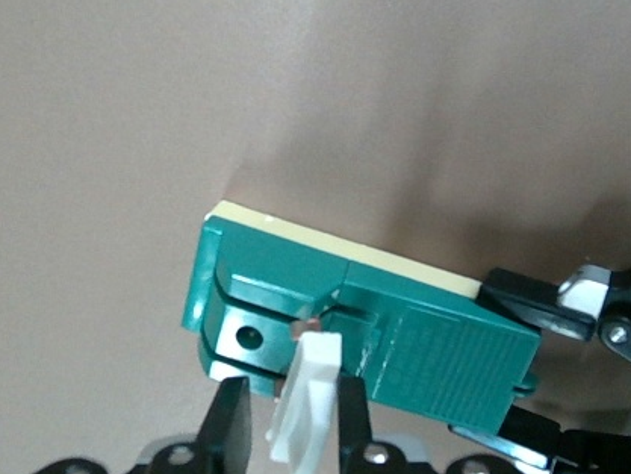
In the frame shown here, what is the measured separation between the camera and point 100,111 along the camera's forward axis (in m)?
0.214

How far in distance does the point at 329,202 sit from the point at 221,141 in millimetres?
44

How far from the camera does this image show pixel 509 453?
205 millimetres

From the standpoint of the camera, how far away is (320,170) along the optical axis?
0.207 m

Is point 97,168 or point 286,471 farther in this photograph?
point 286,471

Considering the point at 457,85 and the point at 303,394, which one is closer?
the point at 303,394

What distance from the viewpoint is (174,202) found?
0.726 feet

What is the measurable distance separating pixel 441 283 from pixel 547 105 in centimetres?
6.8

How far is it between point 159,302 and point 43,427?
94 millimetres

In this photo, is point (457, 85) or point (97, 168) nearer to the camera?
point (457, 85)

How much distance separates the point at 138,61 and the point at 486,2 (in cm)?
12.0

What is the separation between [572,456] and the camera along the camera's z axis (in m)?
0.199

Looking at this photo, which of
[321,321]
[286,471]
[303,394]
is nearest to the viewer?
[303,394]

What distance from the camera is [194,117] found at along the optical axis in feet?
0.683

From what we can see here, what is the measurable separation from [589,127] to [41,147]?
0.647ft

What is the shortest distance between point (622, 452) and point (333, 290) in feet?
0.375

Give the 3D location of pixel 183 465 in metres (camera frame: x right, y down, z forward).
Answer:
(-0.026, 0.045, 0.119)

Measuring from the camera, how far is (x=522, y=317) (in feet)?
0.607

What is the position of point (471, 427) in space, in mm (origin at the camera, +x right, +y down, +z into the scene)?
(53, 64, 200)

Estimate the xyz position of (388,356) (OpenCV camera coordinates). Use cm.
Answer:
(2.4, 3.9, 19.3)

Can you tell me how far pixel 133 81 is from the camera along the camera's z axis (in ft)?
0.681

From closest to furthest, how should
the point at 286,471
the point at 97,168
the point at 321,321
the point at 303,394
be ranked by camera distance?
the point at 303,394 < the point at 321,321 < the point at 97,168 < the point at 286,471

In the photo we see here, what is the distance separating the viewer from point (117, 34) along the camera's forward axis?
202mm
